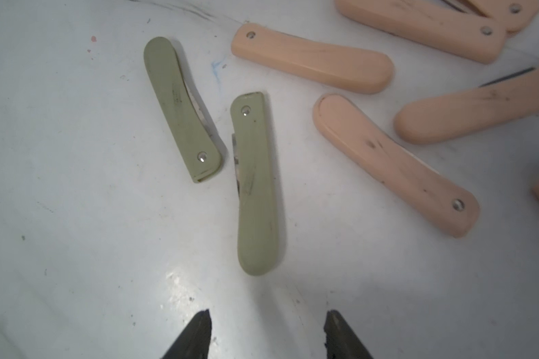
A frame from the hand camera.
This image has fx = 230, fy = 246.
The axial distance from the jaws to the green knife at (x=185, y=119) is 0.082 metres.
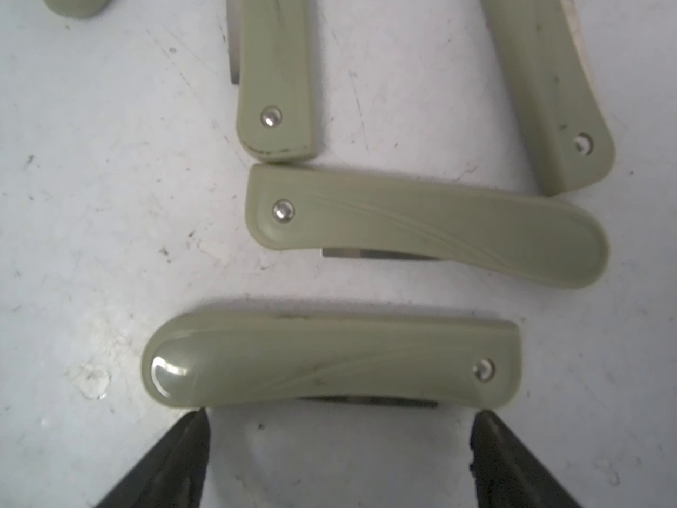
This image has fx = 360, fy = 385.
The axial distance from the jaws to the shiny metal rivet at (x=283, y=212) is 0.025 metres.
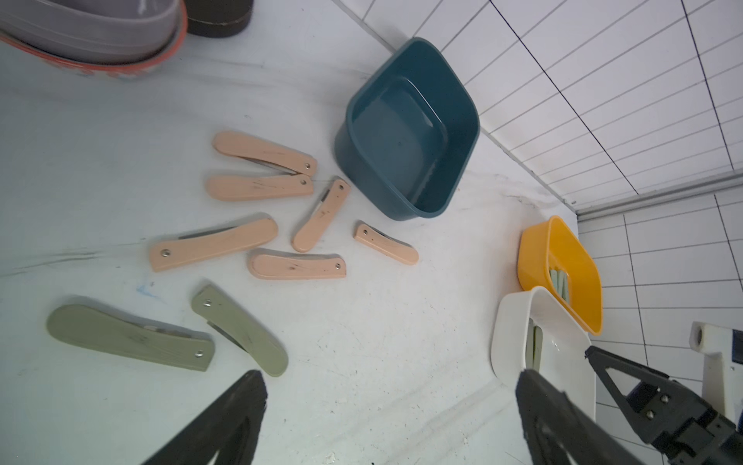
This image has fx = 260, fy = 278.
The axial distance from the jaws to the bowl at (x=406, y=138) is 0.360 metres.
